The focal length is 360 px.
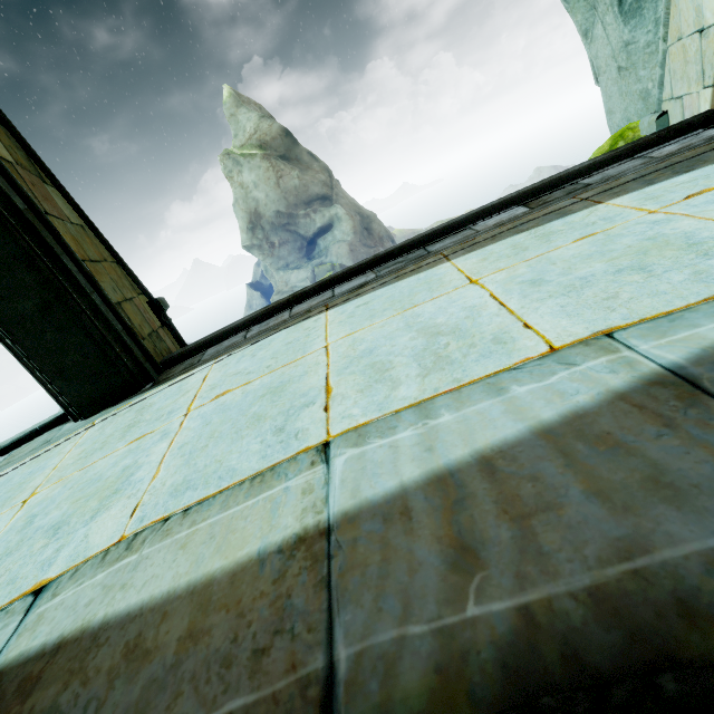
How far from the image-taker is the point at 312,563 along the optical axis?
728 millimetres

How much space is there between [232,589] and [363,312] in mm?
1716

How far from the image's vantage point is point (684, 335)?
0.85 metres

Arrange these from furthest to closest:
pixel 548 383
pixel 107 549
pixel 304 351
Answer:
pixel 304 351, pixel 107 549, pixel 548 383

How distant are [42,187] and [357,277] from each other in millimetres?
2895

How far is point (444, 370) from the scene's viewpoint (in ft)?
3.89

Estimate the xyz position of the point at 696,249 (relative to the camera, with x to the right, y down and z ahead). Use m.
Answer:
(1.12, -0.36, 1.18)

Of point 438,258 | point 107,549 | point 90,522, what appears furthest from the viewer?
point 438,258

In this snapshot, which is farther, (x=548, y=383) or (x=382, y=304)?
(x=382, y=304)

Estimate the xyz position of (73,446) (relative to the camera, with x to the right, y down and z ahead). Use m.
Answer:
(-1.92, 0.61, 2.42)

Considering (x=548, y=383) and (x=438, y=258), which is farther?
(x=438, y=258)

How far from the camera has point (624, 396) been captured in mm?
765

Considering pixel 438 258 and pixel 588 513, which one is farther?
pixel 438 258

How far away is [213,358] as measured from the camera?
3.01 meters

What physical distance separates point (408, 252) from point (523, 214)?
107 cm

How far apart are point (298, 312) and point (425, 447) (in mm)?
2480

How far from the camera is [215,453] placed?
4.52 feet

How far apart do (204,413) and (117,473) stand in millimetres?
447

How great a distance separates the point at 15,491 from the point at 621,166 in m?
4.71

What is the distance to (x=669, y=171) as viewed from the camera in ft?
6.93

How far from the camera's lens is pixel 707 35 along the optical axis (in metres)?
2.70

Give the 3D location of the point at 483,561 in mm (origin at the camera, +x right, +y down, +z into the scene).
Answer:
(208, 336, 586)

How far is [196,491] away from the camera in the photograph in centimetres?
118
